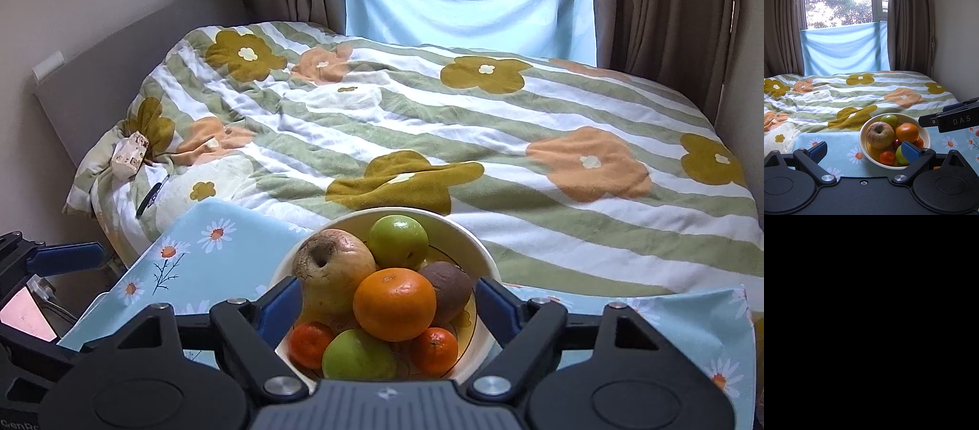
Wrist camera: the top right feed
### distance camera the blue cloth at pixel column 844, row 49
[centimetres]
about 141.3 centimetres

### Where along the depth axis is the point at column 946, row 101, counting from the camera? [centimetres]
about 79.3 centimetres

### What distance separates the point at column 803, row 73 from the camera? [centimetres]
about 145.3 centimetres

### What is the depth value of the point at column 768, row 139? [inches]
about 20.9 inches

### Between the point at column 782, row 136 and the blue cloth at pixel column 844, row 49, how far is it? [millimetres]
about 1247 millimetres

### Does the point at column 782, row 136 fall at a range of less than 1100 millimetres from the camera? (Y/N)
Y

